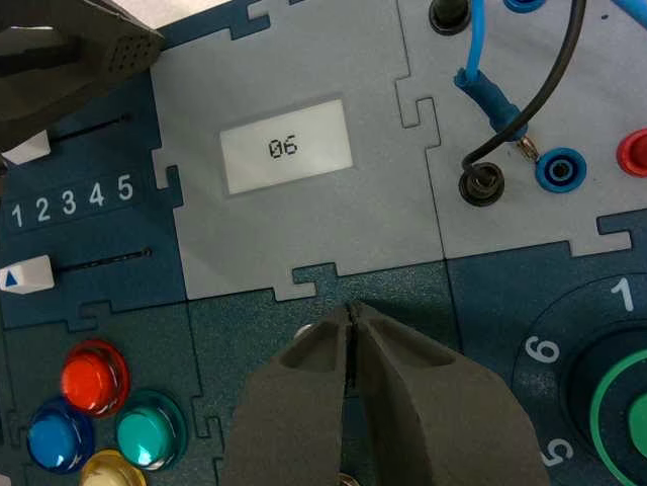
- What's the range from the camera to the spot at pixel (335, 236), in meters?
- Approximately 0.151 meters
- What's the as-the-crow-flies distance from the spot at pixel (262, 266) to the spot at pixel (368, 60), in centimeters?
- Approximately 8.1 centimeters
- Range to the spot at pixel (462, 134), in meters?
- Approximately 0.138 meters
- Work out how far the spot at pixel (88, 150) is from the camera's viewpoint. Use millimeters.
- Approximately 178 millimeters
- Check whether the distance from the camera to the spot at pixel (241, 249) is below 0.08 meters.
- No
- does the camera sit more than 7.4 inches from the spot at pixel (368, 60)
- No
